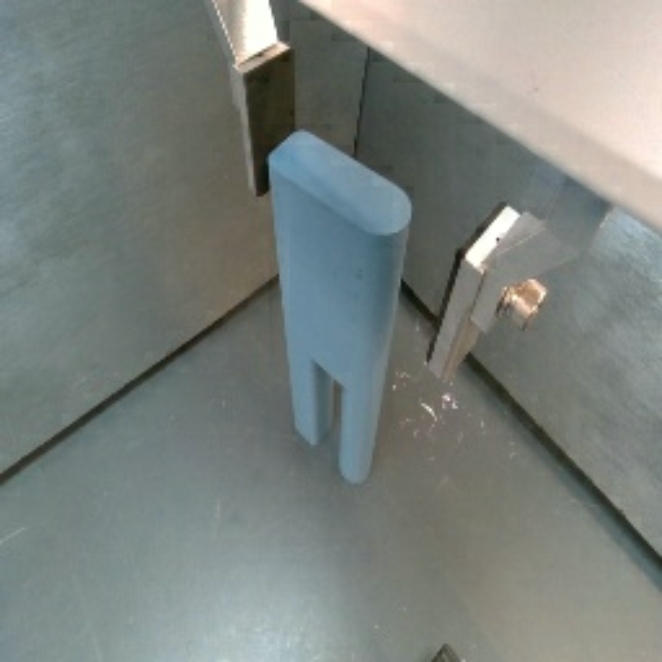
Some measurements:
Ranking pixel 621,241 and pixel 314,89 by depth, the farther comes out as pixel 314,89.
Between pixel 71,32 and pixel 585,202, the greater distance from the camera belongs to pixel 71,32.
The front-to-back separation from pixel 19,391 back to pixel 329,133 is 9.1cm.
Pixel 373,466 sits 25.0cm from the camera.
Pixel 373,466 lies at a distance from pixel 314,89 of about 21.9cm.
